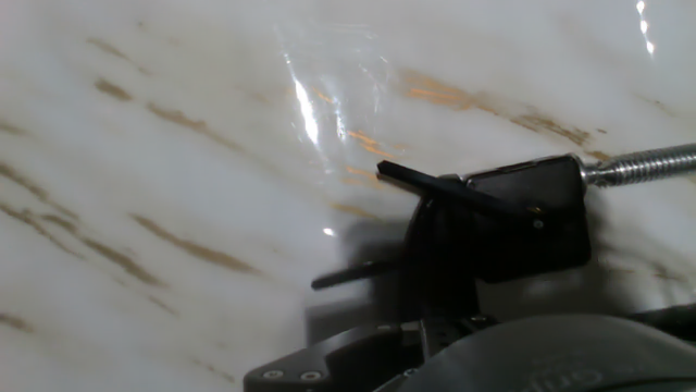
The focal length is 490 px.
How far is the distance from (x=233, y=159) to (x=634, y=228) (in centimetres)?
21.7

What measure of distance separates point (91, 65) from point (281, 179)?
0.113 metres

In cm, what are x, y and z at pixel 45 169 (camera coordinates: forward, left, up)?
(25.8, 16.2, 1.5)

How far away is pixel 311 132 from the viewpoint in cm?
25.9

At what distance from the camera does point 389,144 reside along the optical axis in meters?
0.260

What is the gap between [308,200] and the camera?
0.262 metres

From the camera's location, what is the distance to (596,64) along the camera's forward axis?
25.8 centimetres

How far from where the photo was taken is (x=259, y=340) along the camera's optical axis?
268 millimetres

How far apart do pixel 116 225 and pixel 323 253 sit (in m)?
0.110

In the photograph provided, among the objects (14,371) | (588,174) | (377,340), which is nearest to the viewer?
(377,340)

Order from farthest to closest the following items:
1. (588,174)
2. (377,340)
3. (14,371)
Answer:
(14,371) → (588,174) → (377,340)

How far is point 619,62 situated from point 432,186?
121 mm

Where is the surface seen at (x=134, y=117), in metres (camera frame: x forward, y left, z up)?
(0.257, 0.115, 0.042)

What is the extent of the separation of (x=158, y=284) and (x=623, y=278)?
251 mm

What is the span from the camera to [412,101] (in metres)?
0.259

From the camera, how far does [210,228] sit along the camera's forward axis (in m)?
0.262

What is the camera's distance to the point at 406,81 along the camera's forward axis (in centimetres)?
25.8

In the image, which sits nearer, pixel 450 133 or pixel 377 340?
pixel 377 340

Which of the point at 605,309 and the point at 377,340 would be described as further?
the point at 605,309

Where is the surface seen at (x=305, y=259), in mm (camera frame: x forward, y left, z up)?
(265, 27, -33)

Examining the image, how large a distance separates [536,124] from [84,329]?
265 millimetres

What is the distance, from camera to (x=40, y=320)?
265 mm
